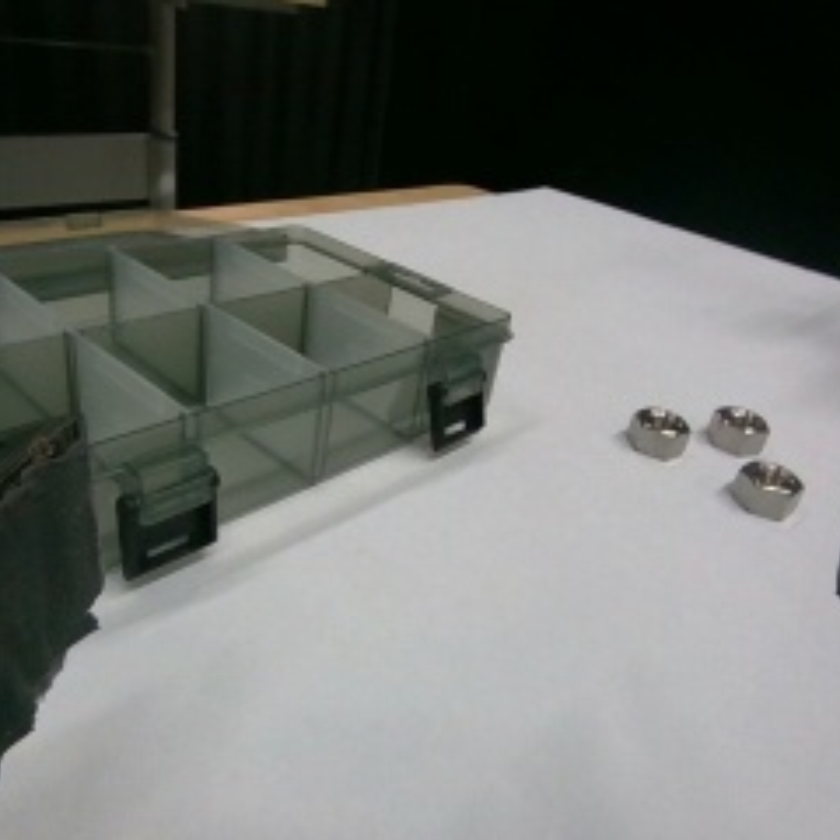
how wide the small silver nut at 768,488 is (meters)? For the small silver nut at 768,488, the width is 0.022 m.
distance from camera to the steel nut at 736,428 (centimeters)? The camera sees the steel nut at 736,428 at a depth of 31.0 cm.
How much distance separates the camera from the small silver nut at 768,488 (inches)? The distance between the lens and the small silver nut at 768,488 is 10.6 in.
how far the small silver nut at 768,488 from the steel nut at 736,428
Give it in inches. Straight-line distance, the small silver nut at 768,488 to the steel nut at 736,428: 1.8 in.
